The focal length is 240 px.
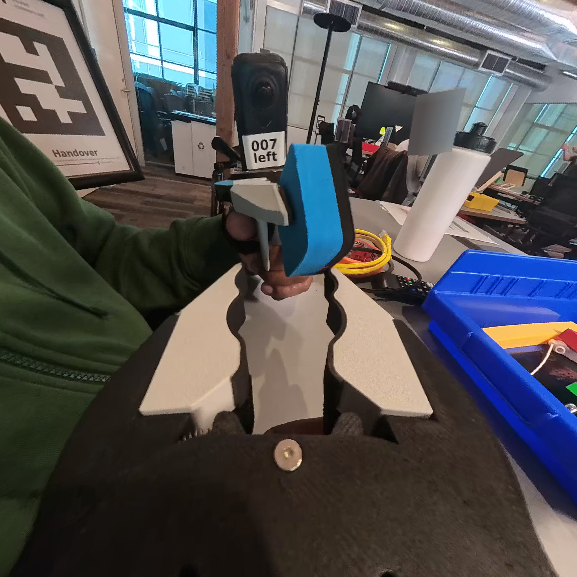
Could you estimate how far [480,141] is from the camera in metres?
0.361

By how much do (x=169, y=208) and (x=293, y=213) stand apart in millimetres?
2917

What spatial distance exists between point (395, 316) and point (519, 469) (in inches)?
6.53

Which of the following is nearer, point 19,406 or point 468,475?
point 468,475

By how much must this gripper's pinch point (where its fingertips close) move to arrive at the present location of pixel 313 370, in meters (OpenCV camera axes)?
(0.024, 0.089, 0.068)

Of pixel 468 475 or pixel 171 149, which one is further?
pixel 171 149

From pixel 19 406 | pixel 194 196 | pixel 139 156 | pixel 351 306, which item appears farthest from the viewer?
pixel 139 156

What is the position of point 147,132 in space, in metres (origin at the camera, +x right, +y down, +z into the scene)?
(-2.249, -2.479, 3.859)

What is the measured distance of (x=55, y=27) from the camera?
42.6 centimetres

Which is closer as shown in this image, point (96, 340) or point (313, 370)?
point (96, 340)

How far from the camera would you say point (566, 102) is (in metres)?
4.938

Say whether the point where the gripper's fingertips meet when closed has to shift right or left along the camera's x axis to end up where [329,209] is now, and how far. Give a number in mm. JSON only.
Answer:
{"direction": "right", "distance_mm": 18}

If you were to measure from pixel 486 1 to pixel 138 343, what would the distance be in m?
6.010

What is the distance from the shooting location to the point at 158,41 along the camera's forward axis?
3.717 metres

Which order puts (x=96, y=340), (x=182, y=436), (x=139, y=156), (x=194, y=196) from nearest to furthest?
(x=182, y=436), (x=96, y=340), (x=194, y=196), (x=139, y=156)

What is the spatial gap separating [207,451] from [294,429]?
0.144 meters

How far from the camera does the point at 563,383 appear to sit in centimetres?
25.9

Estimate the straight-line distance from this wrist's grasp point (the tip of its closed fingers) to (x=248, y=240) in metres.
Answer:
0.048

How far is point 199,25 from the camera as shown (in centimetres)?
368.8

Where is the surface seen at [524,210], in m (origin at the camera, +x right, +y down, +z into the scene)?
(3.645, -1.203, 3.733)

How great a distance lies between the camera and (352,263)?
1.166ft

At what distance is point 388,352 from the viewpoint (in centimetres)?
7.9

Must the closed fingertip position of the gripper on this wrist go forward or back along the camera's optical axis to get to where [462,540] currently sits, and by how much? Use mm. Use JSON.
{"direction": "back", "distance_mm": 113}

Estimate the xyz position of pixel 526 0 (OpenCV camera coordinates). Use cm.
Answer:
(329.9, -399.6, 336.2)

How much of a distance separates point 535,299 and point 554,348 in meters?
0.062

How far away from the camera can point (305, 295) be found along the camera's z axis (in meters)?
0.313

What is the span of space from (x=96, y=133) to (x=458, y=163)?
26.46 inches
